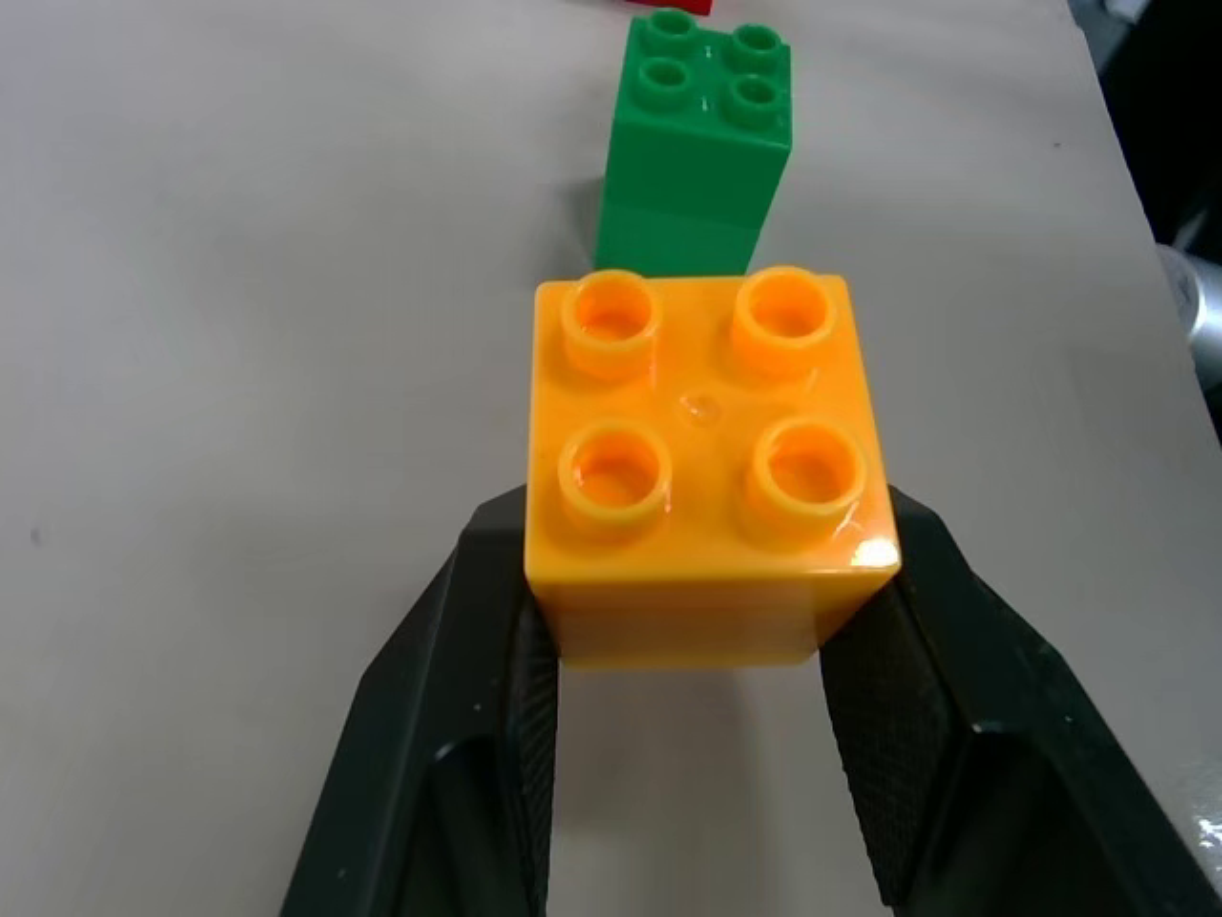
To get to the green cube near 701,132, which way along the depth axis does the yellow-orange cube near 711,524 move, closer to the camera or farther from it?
farther
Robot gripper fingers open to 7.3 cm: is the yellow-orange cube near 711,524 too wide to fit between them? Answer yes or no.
no
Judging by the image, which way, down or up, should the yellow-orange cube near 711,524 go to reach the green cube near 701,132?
up
